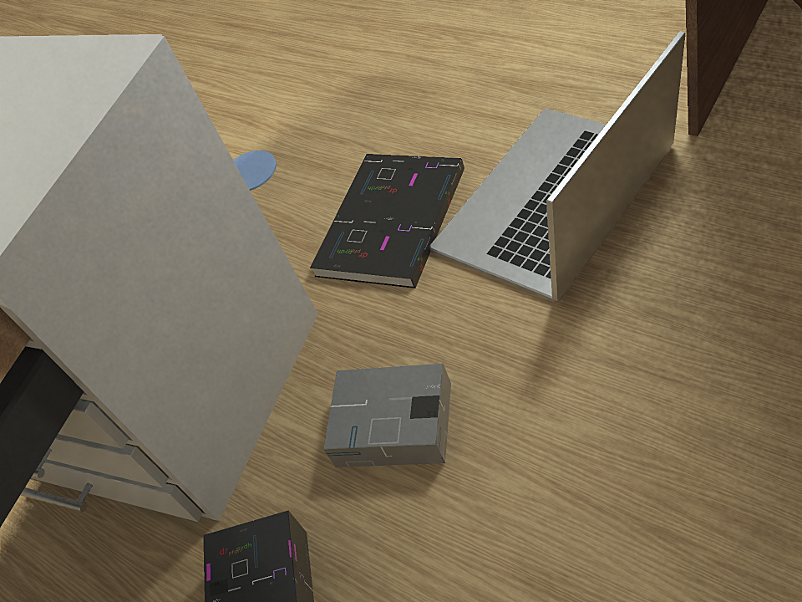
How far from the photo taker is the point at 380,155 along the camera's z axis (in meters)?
1.39

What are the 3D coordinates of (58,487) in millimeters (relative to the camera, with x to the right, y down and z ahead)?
(-456, 248, 1176)

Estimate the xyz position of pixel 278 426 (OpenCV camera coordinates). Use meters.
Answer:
(-0.158, 0.163, 1.141)

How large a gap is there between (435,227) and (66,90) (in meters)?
0.56

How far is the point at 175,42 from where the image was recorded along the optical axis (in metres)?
1.81

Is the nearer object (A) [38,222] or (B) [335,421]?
(A) [38,222]

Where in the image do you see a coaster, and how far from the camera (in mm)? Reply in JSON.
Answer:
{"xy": [256, 167], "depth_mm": 1478}

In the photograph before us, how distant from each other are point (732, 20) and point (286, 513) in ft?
2.99

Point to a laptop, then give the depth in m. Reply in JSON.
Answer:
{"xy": [582, 201], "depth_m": 1.055}

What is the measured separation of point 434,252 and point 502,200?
0.415 ft

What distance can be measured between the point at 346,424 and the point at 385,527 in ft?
0.42

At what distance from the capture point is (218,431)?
3.460ft

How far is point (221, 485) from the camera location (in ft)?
3.52

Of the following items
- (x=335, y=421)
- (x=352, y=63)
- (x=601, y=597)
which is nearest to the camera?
(x=601, y=597)

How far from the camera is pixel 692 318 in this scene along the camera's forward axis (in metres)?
1.08

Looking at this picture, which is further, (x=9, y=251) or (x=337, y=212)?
(x=337, y=212)

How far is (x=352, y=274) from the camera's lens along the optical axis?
1.25m

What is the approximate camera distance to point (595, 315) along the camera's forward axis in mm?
1118

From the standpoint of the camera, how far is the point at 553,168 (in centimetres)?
128.2
